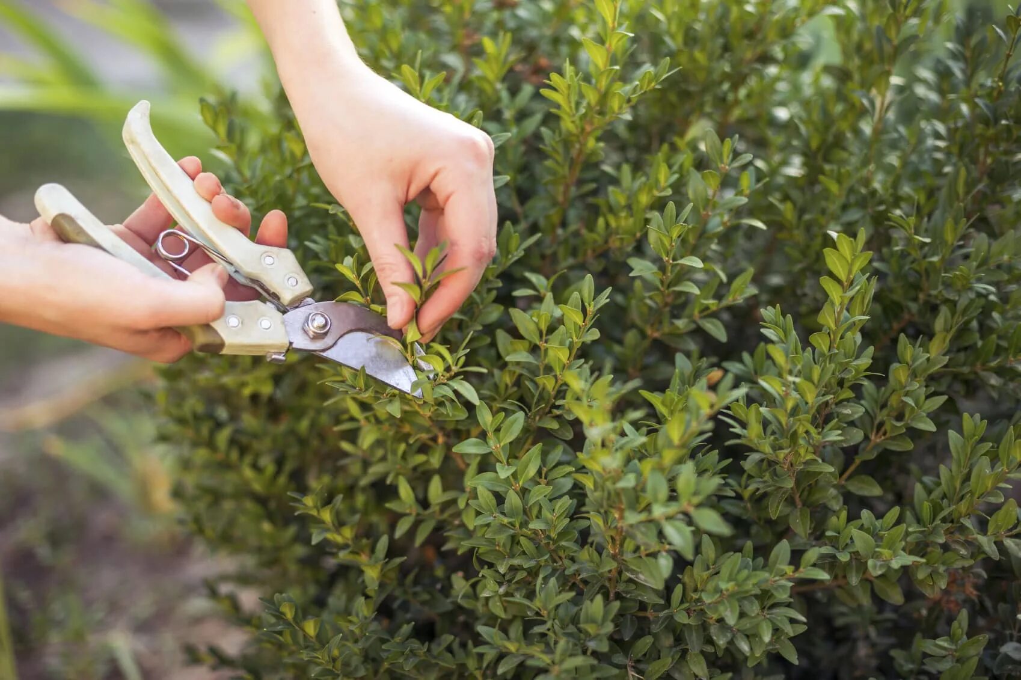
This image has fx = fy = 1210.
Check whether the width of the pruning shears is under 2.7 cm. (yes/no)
no
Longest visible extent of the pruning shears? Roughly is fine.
It's about 19 cm long.
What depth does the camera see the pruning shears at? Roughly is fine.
56 cm.
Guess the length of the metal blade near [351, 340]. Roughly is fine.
Approximately 7 cm.
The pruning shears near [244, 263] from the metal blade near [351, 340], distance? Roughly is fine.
Around 6 cm.
